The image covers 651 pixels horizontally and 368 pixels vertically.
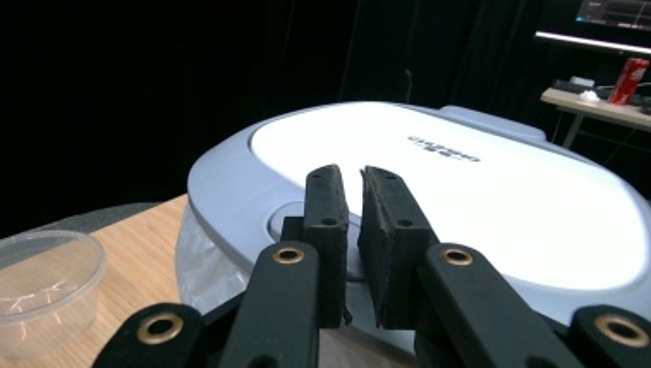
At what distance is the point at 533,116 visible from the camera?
179.8cm

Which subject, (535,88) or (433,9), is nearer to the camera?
(433,9)

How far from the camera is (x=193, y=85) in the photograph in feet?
4.30

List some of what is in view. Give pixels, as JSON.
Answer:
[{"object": "clear bowl", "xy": [30, 277]}, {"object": "rice cooker", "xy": [488, 193]}]

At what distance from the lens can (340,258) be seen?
0.264 feet

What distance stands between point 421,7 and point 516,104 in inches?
30.99

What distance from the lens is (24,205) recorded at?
100.1 cm

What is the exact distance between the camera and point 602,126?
5.013 feet

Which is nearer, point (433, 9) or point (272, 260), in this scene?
point (272, 260)

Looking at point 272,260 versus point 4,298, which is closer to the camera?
point 272,260

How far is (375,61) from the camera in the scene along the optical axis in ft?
4.80

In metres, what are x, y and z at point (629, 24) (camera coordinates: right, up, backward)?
(1.095, 0.573, -1.354)

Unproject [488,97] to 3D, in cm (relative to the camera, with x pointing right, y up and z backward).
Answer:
(83.3, 44.3, -191.3)

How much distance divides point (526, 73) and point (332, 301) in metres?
2.02

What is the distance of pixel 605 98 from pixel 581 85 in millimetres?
200

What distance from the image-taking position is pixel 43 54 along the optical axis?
3.014ft

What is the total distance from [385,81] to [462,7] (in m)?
0.60

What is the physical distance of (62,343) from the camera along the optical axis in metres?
0.34
